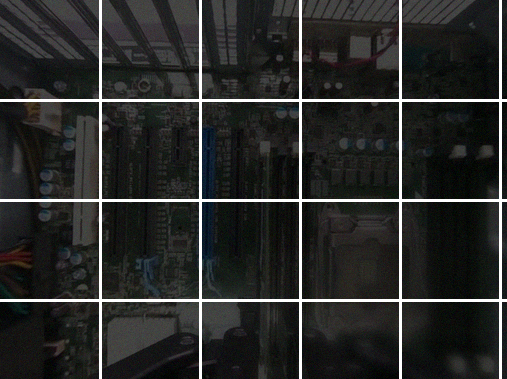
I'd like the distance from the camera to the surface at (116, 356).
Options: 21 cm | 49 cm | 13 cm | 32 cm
21 cm
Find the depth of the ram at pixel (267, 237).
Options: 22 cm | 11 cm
22 cm
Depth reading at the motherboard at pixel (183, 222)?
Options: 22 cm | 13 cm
22 cm
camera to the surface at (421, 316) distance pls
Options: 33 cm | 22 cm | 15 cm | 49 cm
22 cm
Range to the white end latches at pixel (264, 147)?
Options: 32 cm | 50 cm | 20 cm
20 cm
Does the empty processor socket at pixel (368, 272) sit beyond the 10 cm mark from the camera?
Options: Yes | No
Yes
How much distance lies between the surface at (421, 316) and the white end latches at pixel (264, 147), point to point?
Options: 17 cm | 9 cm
17 cm
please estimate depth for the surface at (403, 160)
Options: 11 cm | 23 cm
23 cm
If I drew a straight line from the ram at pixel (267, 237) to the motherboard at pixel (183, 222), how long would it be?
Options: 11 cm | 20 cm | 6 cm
6 cm
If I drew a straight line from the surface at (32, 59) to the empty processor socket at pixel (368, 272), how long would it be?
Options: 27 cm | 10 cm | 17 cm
27 cm
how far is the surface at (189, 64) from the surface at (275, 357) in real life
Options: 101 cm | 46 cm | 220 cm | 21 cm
21 cm
